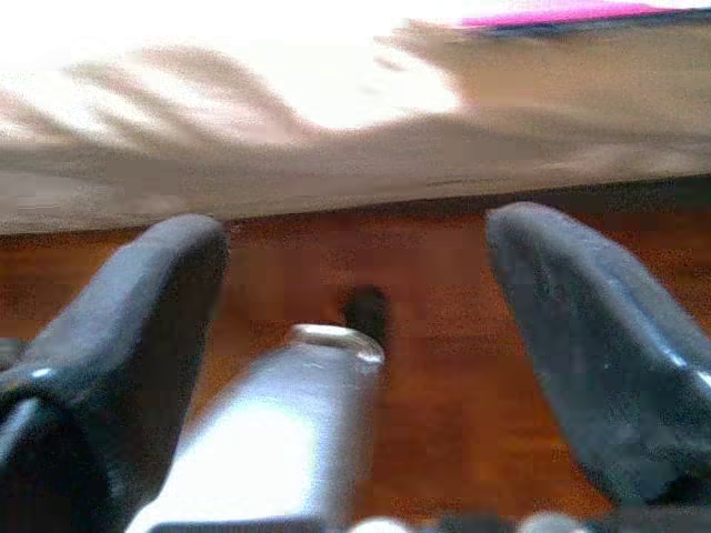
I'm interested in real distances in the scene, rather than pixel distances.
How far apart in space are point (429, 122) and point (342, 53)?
67mm

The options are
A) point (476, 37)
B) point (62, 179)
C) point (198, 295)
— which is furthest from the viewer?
point (62, 179)

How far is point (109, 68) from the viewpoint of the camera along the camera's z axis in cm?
26.6

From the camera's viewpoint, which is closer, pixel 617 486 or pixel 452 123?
pixel 617 486

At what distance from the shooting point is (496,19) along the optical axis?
23.9cm

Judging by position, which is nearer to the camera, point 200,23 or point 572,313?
point 572,313

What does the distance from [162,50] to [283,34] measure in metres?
0.073

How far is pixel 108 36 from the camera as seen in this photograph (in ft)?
0.856

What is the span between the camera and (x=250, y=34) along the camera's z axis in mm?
256

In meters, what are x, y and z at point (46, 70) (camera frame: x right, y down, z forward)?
(-0.184, -0.116, 0.268)

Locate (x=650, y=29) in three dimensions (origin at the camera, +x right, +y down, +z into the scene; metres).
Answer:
(0.161, -0.125, 0.236)

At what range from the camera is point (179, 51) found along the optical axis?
0.261 metres

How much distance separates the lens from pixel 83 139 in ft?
0.953

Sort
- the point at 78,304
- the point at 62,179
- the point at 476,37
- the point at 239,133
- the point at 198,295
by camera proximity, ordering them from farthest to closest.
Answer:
1. the point at 62,179
2. the point at 239,133
3. the point at 476,37
4. the point at 198,295
5. the point at 78,304

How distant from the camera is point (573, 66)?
9.87 inches

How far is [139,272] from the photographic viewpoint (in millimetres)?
67

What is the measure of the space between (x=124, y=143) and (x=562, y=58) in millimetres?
274

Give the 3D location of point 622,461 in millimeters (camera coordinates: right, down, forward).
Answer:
(39, 28, 62)

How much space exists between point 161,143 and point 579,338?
0.947ft

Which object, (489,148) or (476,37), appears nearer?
(476,37)

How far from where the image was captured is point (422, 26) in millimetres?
246

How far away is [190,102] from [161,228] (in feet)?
0.730

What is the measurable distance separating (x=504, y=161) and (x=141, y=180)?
10.67 inches
